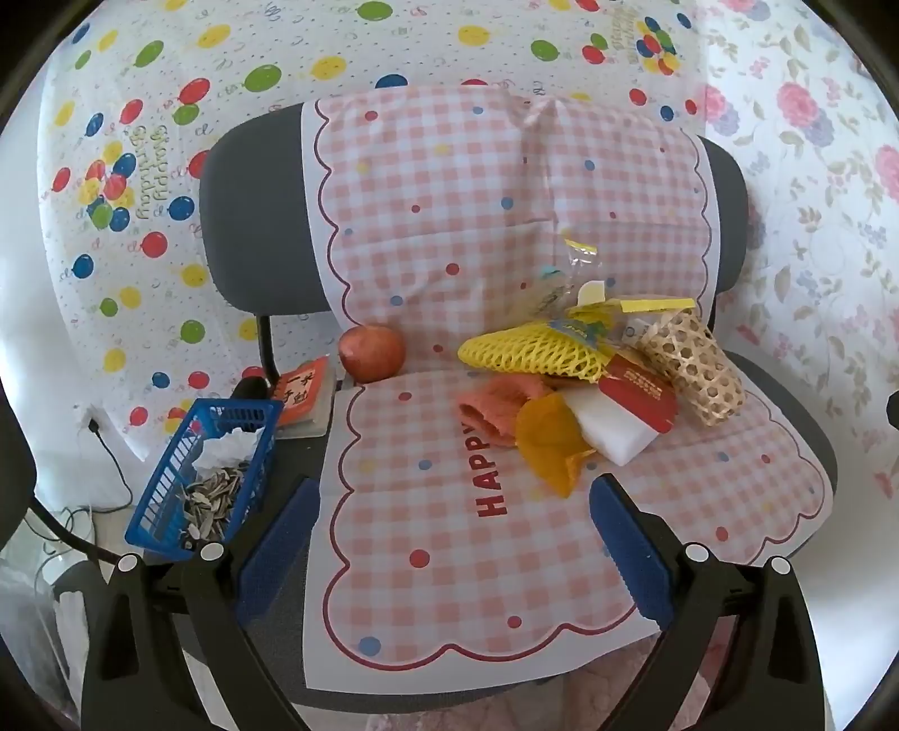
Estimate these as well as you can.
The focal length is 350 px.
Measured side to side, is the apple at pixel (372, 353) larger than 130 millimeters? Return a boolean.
False

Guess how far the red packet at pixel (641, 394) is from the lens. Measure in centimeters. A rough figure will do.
About 27 centimeters

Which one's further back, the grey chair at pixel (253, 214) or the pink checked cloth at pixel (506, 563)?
The grey chair

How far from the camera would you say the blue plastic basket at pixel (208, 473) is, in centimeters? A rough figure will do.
About 25 centimeters

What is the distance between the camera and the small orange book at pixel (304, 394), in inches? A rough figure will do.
About 14 inches

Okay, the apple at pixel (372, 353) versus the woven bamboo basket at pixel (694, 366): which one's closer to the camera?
The woven bamboo basket

